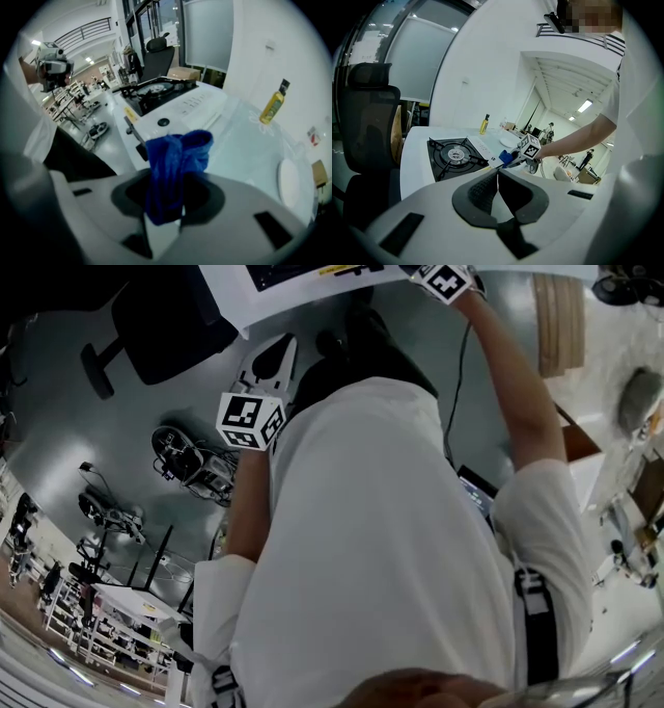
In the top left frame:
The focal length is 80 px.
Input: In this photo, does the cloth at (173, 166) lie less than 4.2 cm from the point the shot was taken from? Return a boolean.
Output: False
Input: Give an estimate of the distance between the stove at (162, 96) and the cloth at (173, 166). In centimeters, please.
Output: ~17.3 cm
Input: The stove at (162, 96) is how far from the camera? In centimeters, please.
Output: About 19.6 cm.
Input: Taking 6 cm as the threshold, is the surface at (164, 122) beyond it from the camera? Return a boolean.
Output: True
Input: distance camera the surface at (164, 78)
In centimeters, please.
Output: 31.8 cm from the camera.
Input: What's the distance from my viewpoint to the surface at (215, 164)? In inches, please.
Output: Looks like 5.9 in.
